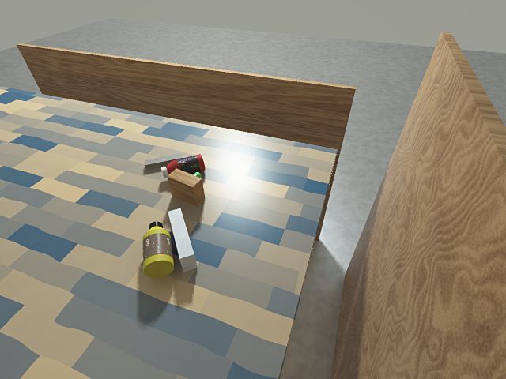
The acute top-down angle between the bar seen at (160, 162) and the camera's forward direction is 71°.
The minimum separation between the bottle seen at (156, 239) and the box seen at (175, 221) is 0.7 cm.
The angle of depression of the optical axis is 42°.
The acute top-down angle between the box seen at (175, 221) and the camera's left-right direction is 68°.
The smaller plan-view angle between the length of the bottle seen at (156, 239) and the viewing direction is 17°.
